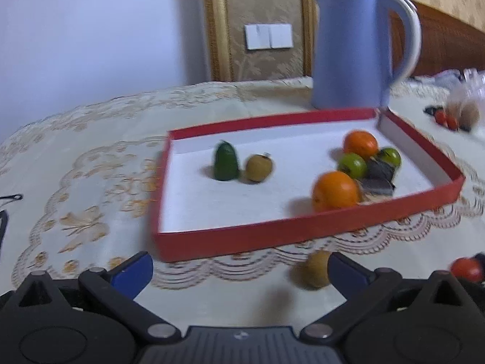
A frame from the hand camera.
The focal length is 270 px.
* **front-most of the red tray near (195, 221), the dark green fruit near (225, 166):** The red tray
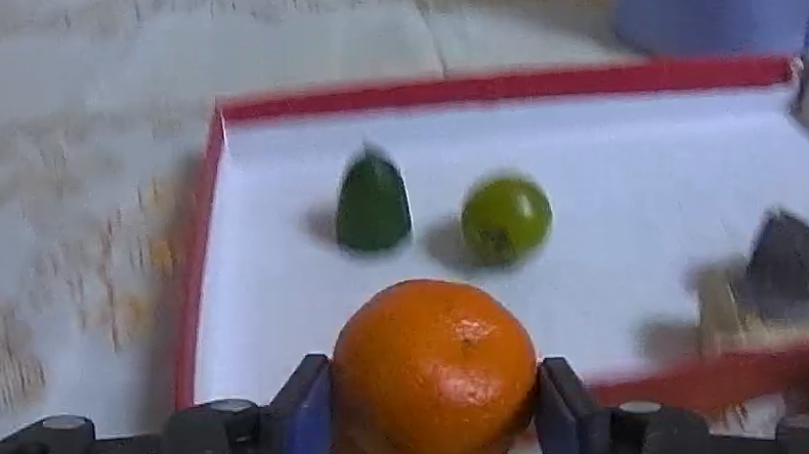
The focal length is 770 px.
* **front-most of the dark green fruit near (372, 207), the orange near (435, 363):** The orange
